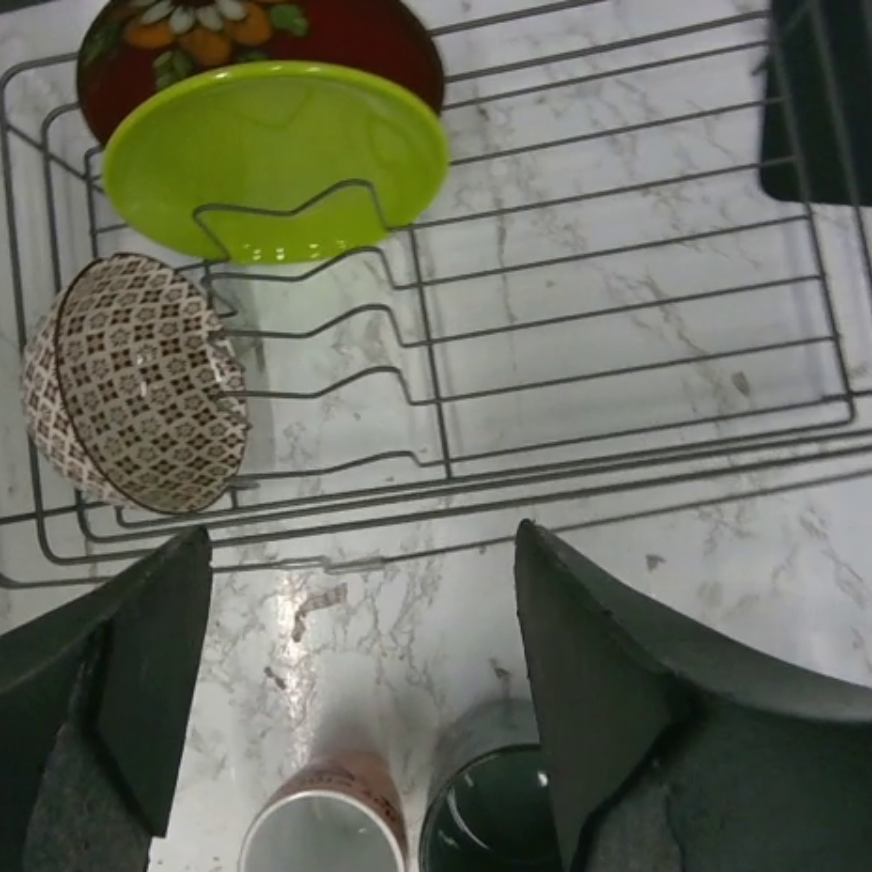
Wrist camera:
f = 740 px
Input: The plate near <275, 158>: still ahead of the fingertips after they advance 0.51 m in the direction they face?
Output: no
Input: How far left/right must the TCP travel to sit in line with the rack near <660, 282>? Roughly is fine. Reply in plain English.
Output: Roughly 0.15 m right.
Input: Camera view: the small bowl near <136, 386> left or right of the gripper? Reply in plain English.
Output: I'm going with left.
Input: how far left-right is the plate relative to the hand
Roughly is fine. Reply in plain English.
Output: Best guess: 0.04 m left.
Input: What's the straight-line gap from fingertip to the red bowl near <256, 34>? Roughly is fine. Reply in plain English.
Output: That's about 0.21 m.
